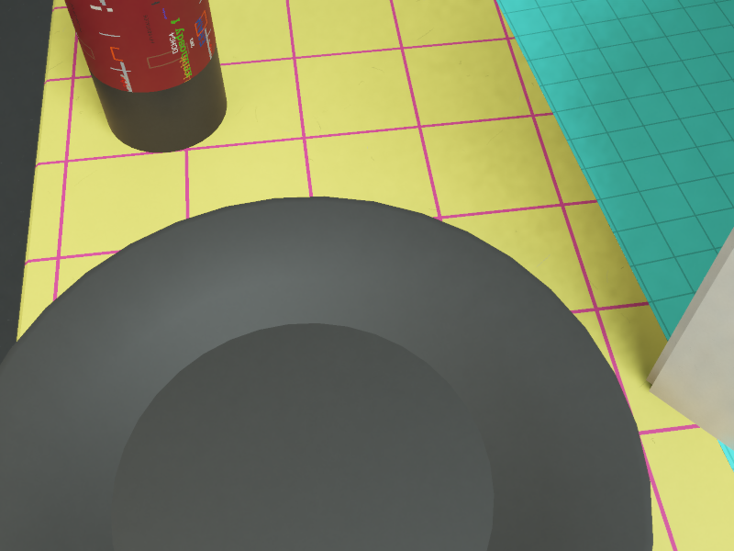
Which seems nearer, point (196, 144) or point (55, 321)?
point (55, 321)

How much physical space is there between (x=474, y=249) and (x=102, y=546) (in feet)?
0.601

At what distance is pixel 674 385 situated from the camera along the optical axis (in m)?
0.334

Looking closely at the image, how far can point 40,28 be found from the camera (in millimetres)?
1502

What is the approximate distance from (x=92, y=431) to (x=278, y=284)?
0.094 m

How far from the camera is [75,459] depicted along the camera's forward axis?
1.063 feet

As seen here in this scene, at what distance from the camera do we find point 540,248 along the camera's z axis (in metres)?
0.389

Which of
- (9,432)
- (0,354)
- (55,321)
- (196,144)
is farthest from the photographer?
(0,354)

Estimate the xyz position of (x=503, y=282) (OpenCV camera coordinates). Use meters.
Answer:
(0.056, 0.003, 0.354)

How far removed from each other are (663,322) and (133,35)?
0.253 meters

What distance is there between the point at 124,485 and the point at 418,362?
0.403 feet

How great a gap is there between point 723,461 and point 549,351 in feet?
0.255

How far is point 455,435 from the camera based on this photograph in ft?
1.097

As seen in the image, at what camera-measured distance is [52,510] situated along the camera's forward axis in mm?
312

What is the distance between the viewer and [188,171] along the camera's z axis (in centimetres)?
41.5

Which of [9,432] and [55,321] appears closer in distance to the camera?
[9,432]

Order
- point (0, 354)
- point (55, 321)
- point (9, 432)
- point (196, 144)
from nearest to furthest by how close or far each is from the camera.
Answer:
point (9, 432)
point (55, 321)
point (196, 144)
point (0, 354)

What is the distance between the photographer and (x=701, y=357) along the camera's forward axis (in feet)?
1.025

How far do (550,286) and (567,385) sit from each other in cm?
6.0

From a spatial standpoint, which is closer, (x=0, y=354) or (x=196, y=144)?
(x=196, y=144)

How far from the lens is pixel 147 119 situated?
402 millimetres

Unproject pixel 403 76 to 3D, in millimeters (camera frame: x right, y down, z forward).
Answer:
(19, -103, 450)

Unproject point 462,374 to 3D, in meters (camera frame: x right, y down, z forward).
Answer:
(0.038, 0.039, 0.347)
